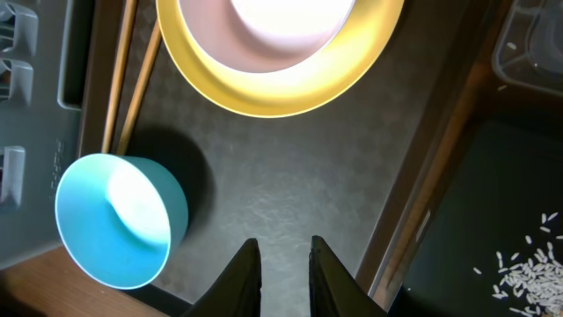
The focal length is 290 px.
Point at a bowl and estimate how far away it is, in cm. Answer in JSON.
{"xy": [259, 35], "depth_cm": 22.3}
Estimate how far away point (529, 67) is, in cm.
18.6
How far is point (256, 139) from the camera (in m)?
0.243
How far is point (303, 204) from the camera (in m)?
0.242
